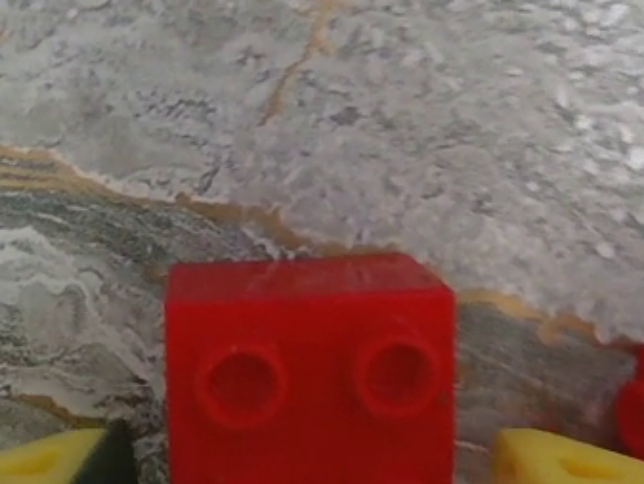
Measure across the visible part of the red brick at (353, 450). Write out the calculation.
Real size ≈ 3.1 cm
Endpoints: (169, 450), (453, 450)
Apparent size = 453 − 169 = 284 px
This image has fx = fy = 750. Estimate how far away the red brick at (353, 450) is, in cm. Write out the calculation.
Depth = focal length × real size ÷ apparent size = 750 × 3.1 ÷ 284 = 8.2 cm
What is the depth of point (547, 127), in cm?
10.1
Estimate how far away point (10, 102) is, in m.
0.091
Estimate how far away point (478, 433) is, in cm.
10.5
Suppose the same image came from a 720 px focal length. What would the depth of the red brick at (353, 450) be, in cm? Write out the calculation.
Depth = focal length × real size ÷ apparent size = 720 × 3.1 ÷ 284 = 7.9 cm
